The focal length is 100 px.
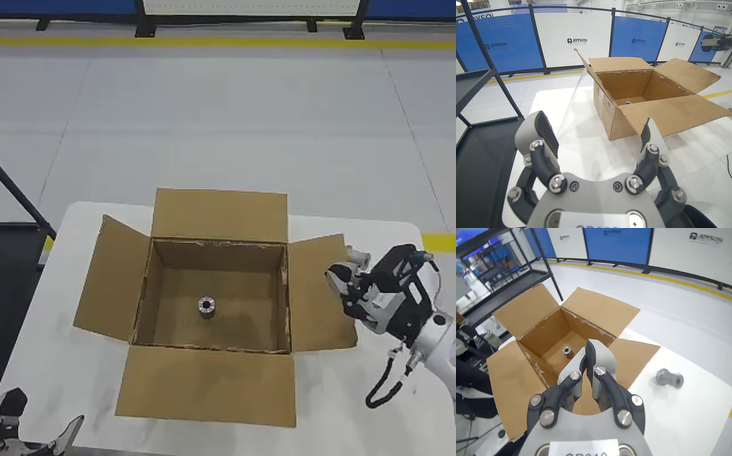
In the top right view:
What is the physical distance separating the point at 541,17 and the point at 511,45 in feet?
2.53

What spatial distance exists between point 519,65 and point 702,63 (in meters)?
5.66

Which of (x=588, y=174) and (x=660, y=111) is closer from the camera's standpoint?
(x=660, y=111)

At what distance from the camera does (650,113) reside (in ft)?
0.78

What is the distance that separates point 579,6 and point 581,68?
1.11 metres

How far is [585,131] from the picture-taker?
1.325 ft

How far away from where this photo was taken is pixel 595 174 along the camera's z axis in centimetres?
29.2

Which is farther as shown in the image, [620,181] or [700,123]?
[700,123]

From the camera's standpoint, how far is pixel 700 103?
0.28 m

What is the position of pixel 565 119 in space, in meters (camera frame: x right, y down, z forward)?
(-0.132, 0.022, 0.451)

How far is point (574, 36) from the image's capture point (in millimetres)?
2025

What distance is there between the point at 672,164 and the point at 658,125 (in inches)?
8.28

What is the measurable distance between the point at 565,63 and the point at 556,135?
2.35 m

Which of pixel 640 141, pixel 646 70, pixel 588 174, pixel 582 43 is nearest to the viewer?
pixel 588 174

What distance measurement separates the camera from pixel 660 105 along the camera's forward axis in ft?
0.86

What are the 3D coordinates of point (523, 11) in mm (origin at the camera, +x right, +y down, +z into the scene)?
(-1205, -1720, 1554)

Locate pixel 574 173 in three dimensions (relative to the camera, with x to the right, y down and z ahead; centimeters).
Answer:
(-6.1, 17.1, 29.2)

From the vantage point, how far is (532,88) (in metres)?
1.86

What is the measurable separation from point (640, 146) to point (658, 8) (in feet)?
13.12

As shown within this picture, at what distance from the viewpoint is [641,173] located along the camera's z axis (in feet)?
0.22

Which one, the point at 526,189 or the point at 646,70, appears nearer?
the point at 526,189

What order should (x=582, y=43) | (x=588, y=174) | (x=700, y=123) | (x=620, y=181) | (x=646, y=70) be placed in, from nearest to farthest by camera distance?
(x=620, y=181), (x=700, y=123), (x=588, y=174), (x=646, y=70), (x=582, y=43)

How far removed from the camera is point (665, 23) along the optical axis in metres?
2.27
